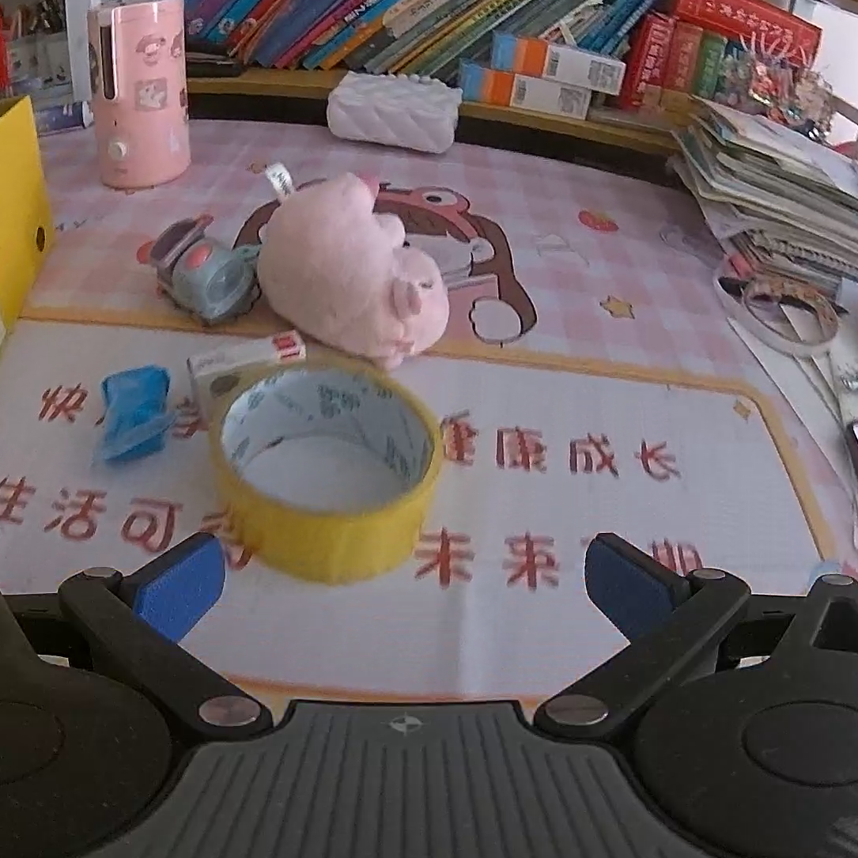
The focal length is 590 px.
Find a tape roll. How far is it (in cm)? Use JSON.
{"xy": [324, 453], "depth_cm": 26.6}
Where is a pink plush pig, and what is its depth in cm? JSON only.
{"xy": [337, 267], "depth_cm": 27.7}
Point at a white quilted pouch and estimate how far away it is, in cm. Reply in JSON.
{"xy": [385, 111], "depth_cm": 50.1}
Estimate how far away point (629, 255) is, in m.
0.441
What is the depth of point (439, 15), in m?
0.565
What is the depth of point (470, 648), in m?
0.206
